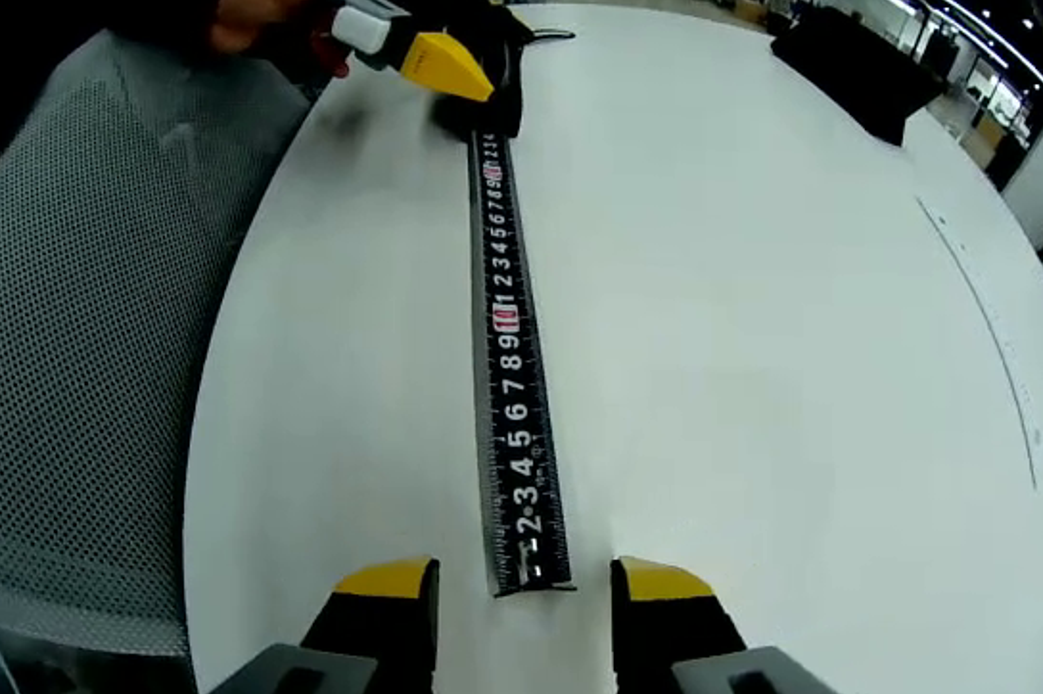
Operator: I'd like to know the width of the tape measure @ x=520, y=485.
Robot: The tape measure @ x=520, y=485: about 0.025 m.
